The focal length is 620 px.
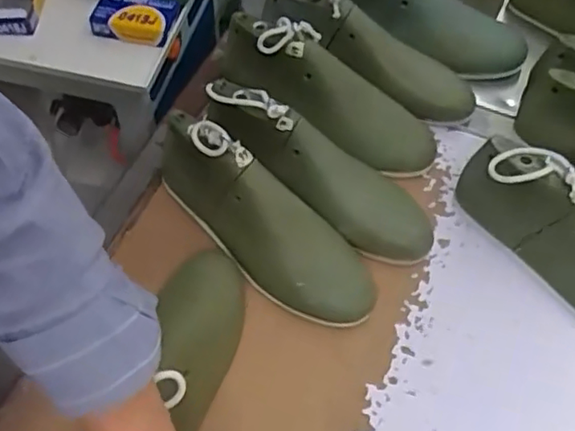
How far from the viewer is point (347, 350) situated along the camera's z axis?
0.571 metres

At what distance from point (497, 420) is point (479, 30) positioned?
459mm

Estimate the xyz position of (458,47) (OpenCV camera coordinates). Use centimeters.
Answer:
(20.6, -20.3, 75.7)

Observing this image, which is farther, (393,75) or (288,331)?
(393,75)

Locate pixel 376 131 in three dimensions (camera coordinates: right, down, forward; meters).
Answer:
(0.097, -0.092, 0.684)

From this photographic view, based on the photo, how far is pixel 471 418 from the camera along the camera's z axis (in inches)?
21.41

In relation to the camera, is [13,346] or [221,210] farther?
[221,210]

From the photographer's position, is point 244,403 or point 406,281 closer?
point 244,403

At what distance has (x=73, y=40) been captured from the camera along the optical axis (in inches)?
36.65

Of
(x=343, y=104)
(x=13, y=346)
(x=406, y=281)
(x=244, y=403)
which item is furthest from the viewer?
(x=343, y=104)

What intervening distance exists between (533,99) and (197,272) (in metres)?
0.399

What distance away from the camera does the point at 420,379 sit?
0.563 meters

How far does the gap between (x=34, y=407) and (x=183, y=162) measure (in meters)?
0.262

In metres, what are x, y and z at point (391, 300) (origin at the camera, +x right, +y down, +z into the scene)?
(0.100, 0.082, 0.599)

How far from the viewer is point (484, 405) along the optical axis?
1.811 ft

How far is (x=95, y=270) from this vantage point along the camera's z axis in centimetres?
36.2

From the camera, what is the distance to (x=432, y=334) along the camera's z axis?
1.931ft

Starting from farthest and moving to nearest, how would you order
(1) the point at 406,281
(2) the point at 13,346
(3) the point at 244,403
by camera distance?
(1) the point at 406,281 → (3) the point at 244,403 → (2) the point at 13,346

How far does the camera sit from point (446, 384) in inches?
22.11

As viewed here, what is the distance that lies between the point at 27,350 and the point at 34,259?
0.065m

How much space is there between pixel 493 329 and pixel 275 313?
0.206 m

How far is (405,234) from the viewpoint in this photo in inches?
24.60

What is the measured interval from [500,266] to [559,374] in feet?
0.372
